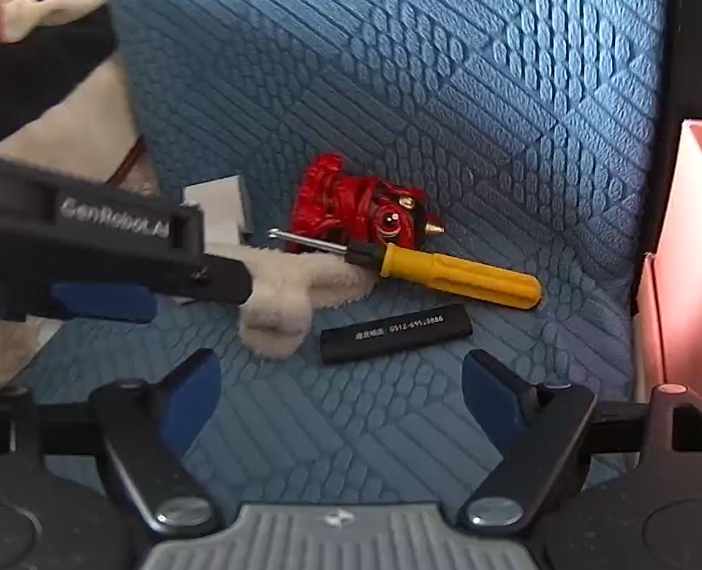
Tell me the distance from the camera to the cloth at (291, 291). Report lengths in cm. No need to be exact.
28
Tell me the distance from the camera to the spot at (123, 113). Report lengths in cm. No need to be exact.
35
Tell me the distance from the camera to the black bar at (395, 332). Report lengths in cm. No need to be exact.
28
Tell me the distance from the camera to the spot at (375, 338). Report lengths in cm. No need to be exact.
28
